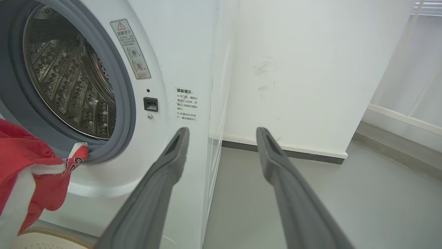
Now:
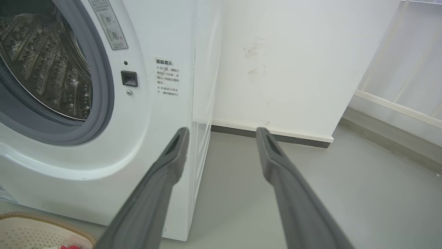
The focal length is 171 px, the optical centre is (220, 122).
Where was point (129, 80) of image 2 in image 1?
[150, 105]
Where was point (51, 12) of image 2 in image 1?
[76, 37]
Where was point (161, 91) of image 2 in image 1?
[180, 116]
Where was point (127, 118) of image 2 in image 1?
[147, 139]
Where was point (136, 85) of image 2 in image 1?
[156, 110]
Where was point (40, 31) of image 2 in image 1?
[64, 54]
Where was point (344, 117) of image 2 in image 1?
[357, 131]
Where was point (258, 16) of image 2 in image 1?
[268, 36]
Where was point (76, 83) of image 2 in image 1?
[95, 101]
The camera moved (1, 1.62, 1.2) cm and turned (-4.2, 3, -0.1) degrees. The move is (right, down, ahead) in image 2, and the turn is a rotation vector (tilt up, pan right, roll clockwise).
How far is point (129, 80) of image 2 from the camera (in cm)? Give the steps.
In image 1: (150, 105)
Lens distortion: small
Corrected for the turn = (150, 105) rotated by (4.2, -3, 0.1) degrees = (139, 92)
Parallax in y = 92 - 80 = 12 px
Pixels from centre = 92 - 122 = -30 px
Depth = (focal length × move down - pixels from centre × move ahead) / parallax = (171 × 1.62 - (-30) × 1.2) / 12 = (277.02 - (-36)) / 12 = 313.02 / 12 = 26.1 cm
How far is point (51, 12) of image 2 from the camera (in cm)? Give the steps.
In image 1: (76, 37)
Lens distortion: too large to triangulate
Depth ≈ 51.0 cm
